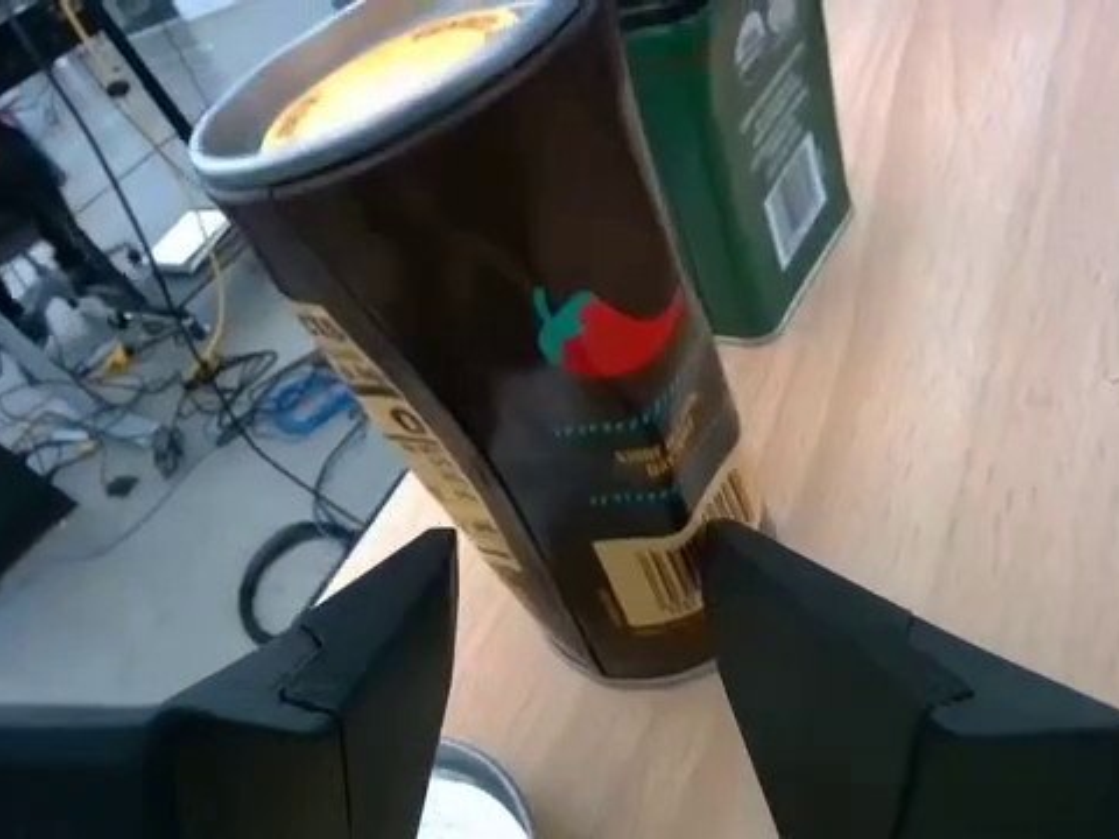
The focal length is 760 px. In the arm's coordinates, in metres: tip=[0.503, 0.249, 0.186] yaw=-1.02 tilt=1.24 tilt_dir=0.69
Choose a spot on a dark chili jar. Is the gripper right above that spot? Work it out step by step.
Dark chili jar: pixel (539, 350)
Going straight down, the gripper lands at: (590, 558)
Error right in the picture ≈ 0.007 m, after correcting for the viewing angle (in raw pixels, the point is left of the landing spot)
Error up in the picture ≈ -0.002 m
Picture right, in the arm's axes = (cos(yaw), sin(yaw)) = (cos(-1.02), sin(-1.02)) = (0.523, -0.852)
Picture up, in the arm's axes = (-sin(yaw), cos(yaw)) = (0.852, 0.523)
Move = error right × picture right + error up × picture up = 0.007 × (0.523, -0.852) + (-0.002) × (0.852, 0.523) = (0.002, -0.007) m
New position = tip + move = (0.503, 0.249) + (0.002, -0.007) = (0.505, 0.242) m
Distance to move = √(0.002² + (-0.007)²) = 0.007 m
Lined up (within 0.02 m)? 0.007 < 0.02, so yes
